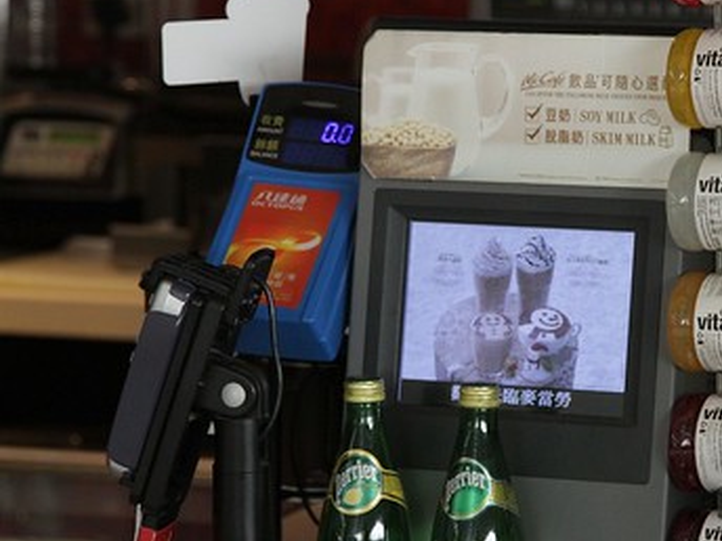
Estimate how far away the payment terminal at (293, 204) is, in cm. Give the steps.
Edge pixels: (290, 83), (265, 356)
True span: about 21.2 cm
Apparent span = sqrt((290 - 265)^2 + (356 - 83)^2) = 274 px
Focal length: about 2680 px
Distance = focal length * true span / apparent span = 2680 * 21.2 / 274 = 207.4 cm
